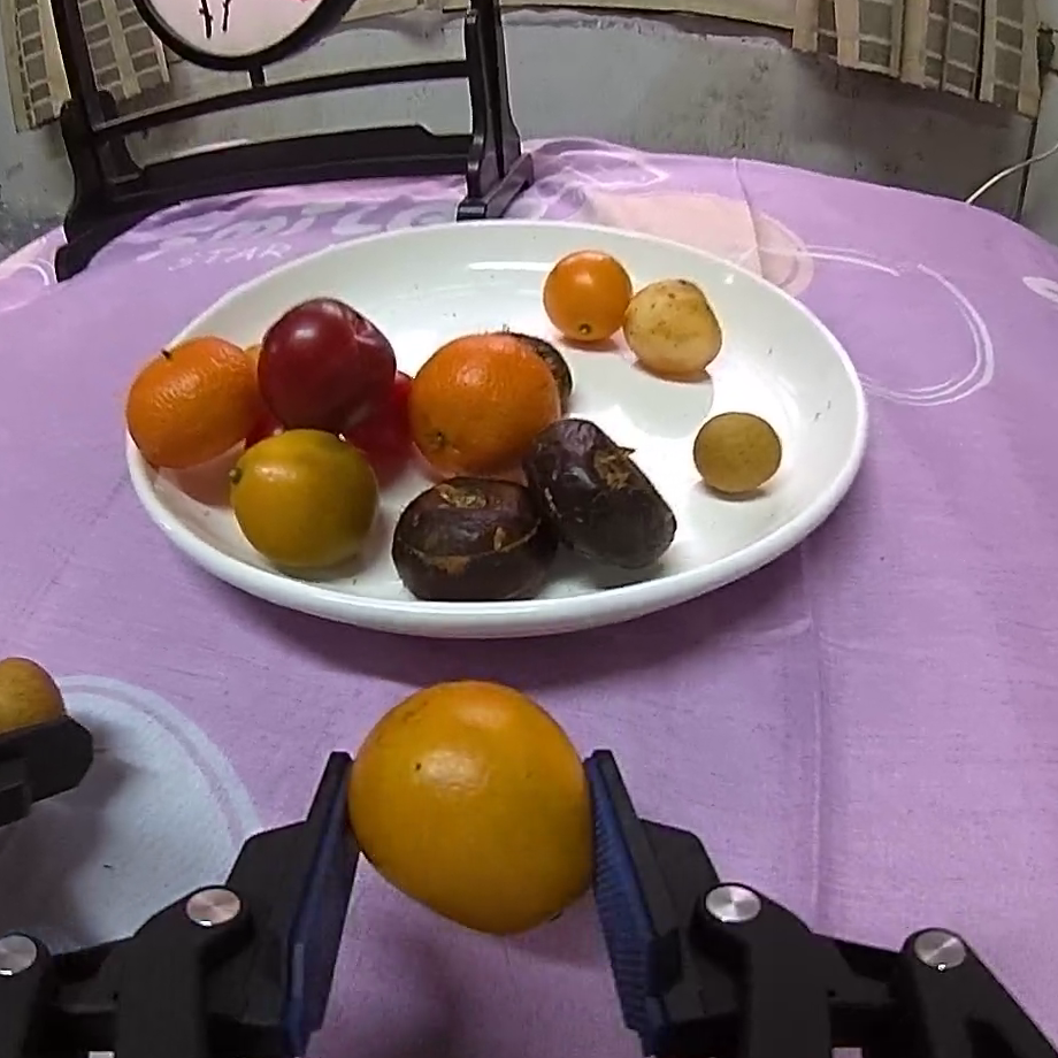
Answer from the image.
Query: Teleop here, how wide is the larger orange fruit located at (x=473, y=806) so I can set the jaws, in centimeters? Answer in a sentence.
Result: The width of the larger orange fruit located at (x=473, y=806) is 4.2 centimeters.
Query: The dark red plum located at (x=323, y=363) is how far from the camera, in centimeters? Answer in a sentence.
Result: From the viewpoint of this photo, the dark red plum located at (x=323, y=363) is 18.1 centimeters away.
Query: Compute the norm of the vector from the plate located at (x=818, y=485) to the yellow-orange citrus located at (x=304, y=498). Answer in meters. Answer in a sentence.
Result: The distance of the plate located at (x=818, y=485) from the yellow-orange citrus located at (x=304, y=498) is about 0.138 meters.
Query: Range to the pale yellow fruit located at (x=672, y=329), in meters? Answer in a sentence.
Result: Relative to the camera, the pale yellow fruit located at (x=672, y=329) sits at a depth of 0.242 meters.
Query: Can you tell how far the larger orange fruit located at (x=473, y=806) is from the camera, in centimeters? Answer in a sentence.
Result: The estimated depth of the larger orange fruit located at (x=473, y=806) from the camera is 9.9 centimeters.
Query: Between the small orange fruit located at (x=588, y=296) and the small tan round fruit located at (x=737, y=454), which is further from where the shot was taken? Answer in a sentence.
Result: Of the small tan round fruit located at (x=737, y=454) and the small orange fruit located at (x=588, y=296), the one sitting further away is the small orange fruit.
